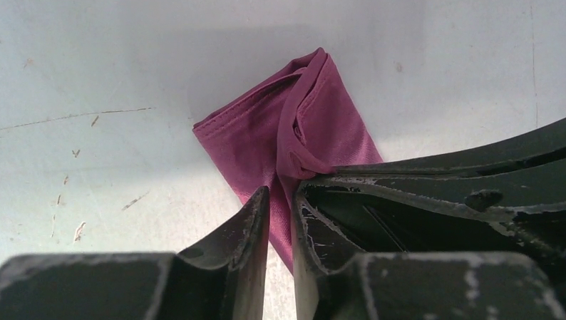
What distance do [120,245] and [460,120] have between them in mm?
234

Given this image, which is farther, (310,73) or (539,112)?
(539,112)

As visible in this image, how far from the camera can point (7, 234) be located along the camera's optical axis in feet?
0.510

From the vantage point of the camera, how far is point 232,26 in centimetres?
16.5

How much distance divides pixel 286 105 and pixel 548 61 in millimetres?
215

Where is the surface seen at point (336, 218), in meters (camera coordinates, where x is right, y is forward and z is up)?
(0.023, 0.132, -0.025)

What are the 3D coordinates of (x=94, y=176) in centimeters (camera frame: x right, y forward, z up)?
(-10.0, 16.1, -0.9)

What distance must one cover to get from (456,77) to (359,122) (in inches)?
3.47

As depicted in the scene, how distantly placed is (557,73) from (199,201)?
10.82 inches

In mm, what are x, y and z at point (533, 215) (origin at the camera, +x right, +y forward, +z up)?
(59, 72, -13)

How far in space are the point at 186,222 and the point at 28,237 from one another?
80mm

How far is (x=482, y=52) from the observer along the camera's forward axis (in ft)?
0.687

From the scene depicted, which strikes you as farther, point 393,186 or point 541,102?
point 541,102

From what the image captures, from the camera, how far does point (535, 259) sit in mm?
77

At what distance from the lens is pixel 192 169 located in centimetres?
17.4

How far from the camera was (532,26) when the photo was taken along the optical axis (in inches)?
8.51

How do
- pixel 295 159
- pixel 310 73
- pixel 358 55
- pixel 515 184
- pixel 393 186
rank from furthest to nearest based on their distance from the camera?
pixel 358 55 → pixel 310 73 → pixel 295 159 → pixel 393 186 → pixel 515 184

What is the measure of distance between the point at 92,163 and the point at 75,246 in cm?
4.8

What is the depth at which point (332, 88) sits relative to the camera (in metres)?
0.164

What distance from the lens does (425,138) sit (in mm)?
211

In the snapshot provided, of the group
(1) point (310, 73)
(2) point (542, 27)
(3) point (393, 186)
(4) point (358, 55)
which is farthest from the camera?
(2) point (542, 27)

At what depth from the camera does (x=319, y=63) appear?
16.7 centimetres

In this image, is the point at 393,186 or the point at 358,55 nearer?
the point at 393,186
